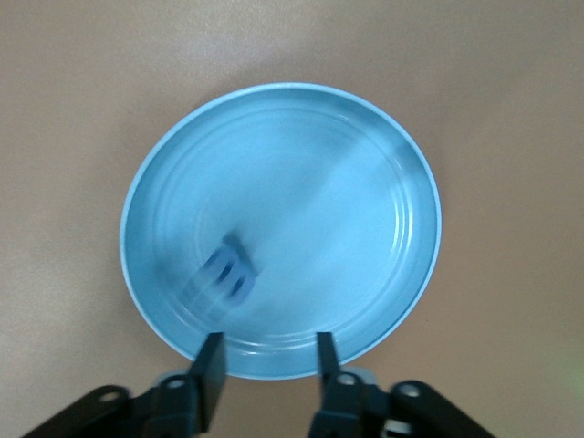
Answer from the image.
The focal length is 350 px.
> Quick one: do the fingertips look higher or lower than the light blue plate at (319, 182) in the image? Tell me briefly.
The fingertips are lower in the image.
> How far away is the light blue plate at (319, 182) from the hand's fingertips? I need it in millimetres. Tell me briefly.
I estimate 108 mm.
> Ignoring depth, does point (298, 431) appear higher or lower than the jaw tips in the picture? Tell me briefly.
Point (298, 431) is lower in the picture.
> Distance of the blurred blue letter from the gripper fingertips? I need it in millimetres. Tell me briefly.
The fingertips are 83 mm from the blurred blue letter.
